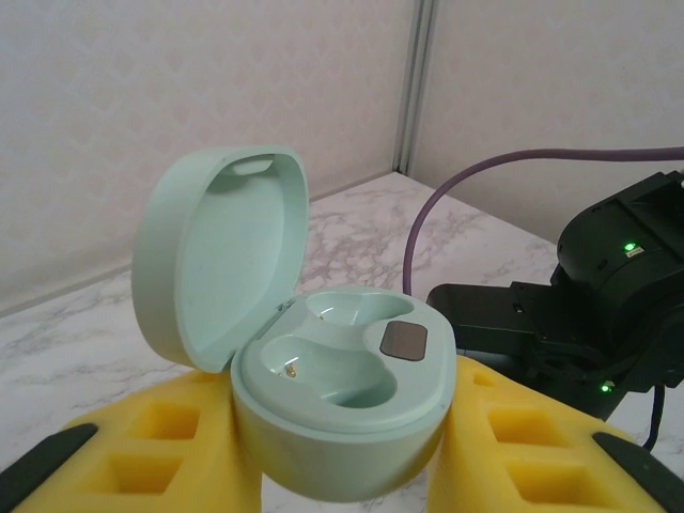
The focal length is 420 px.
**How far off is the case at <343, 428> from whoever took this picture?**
Roughly 5.7 centimetres.

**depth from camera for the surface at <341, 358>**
Roughly 7.8 centimetres.

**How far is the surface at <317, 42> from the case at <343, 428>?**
Roughly 71.9 centimetres.

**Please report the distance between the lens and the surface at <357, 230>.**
Roughly 71.8 centimetres.

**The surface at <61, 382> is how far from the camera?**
Roughly 43.1 centimetres.

